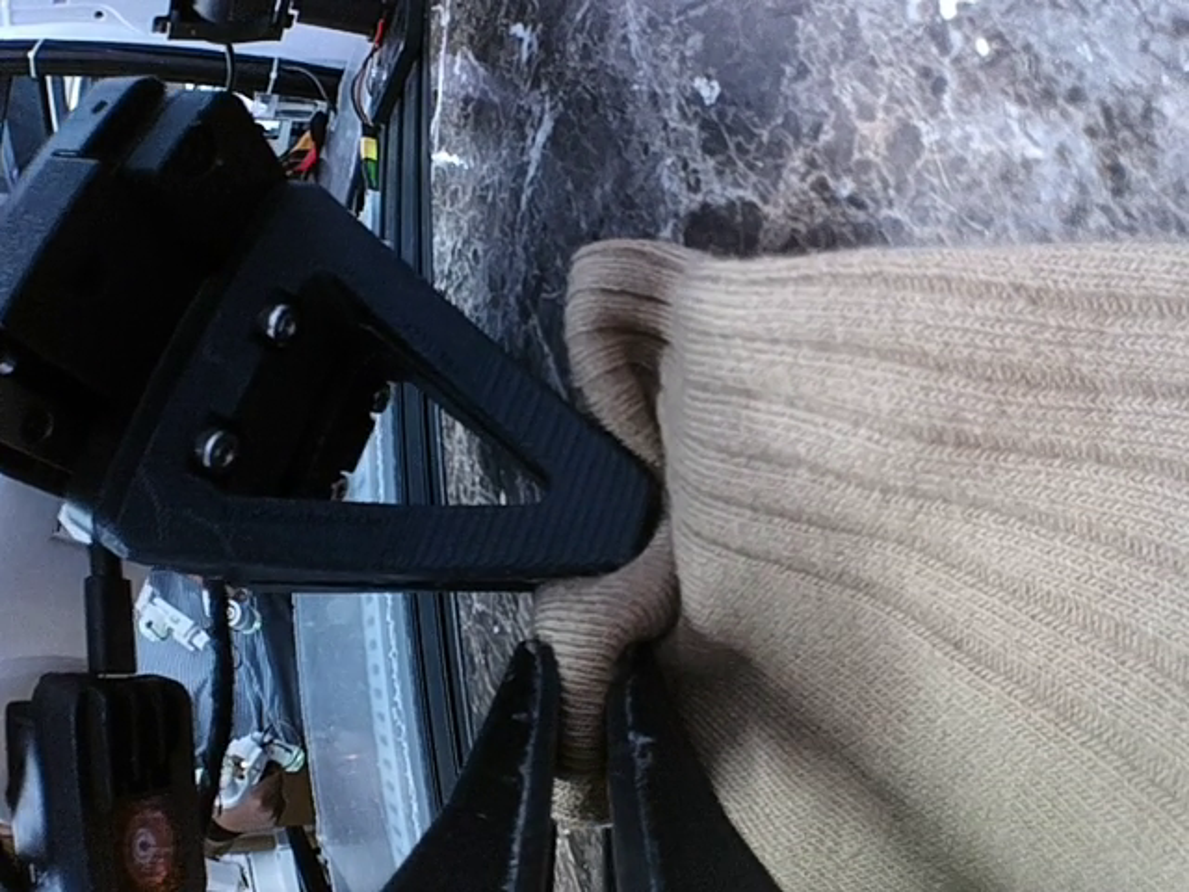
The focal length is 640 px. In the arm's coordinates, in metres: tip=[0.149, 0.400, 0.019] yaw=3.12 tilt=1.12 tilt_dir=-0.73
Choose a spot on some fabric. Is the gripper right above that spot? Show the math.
Fabric: at (911, 575)
Where the gripper would land: (657, 658)
Error right in the picture: about 0.038 m
Error up in the picture: about 0.017 m
Picture right, in the arm's axes = (cos(yaw), sin(yaw)) = (cos(3.12), sin(3.12)) = (-1.000, 0.022)
Picture up, in the arm's axes = (-sin(yaw), cos(yaw)) = (-0.022, -1.000)
Move = error right * picture right + error up * picture up = 0.038 * (-1.000, 0.022) + 0.017 * (-0.022, -1.000) = (-0.038, -0.016) m
New position = tip + move = (0.149, 0.400) + (-0.038, -0.016) = (0.111, 0.384) m
Length of the move = sqrt((-0.038)^2 + (-0.016)^2) = 0.041 m
Lined up (within 0.02 m)? 0.041 >= 0.02, so no
